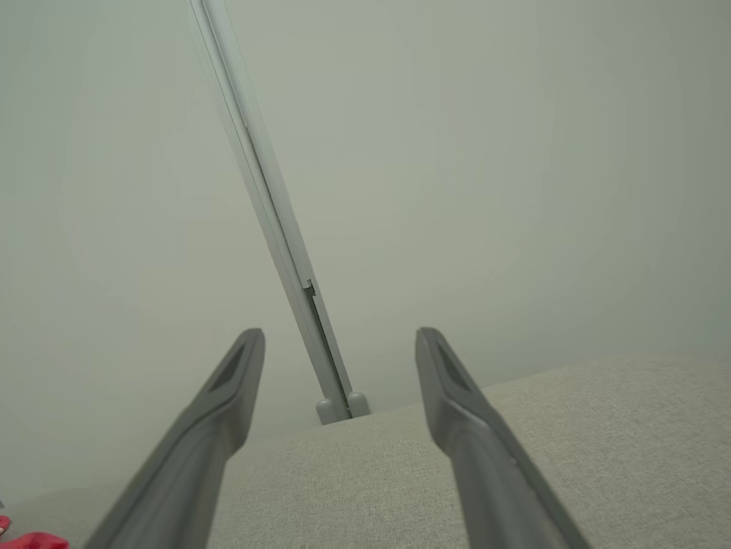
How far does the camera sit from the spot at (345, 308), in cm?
It's roughly 74.3 centimeters from the lens.
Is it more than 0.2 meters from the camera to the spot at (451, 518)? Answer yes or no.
Yes
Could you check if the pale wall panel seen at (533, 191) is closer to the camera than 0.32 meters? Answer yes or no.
No
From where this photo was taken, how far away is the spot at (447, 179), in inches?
It's about 27.2 inches away.
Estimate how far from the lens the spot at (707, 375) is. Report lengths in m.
Somewhere near 0.383 meters.
